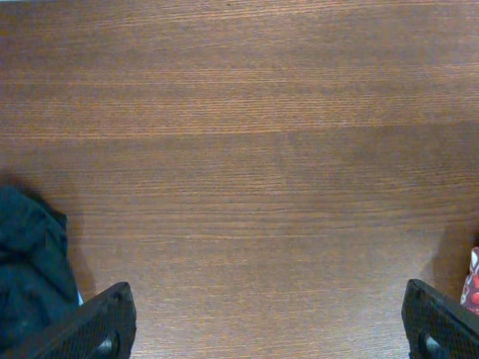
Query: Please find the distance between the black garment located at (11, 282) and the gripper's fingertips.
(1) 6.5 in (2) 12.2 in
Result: 2
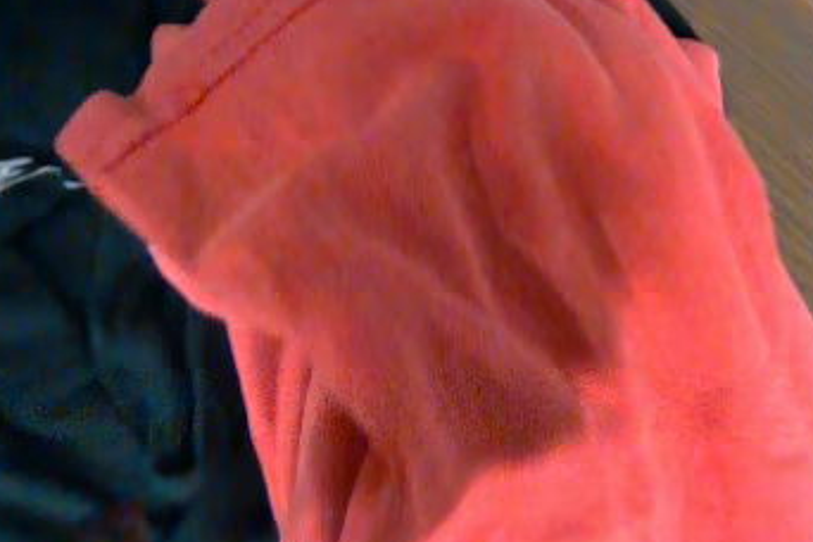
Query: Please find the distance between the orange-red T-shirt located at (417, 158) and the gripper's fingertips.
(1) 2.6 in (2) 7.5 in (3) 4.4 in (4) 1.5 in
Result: 1
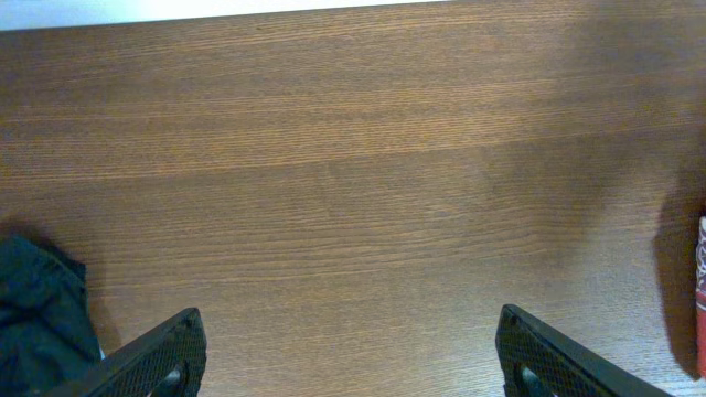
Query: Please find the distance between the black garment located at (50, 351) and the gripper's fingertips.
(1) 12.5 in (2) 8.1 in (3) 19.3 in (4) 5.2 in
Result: 1
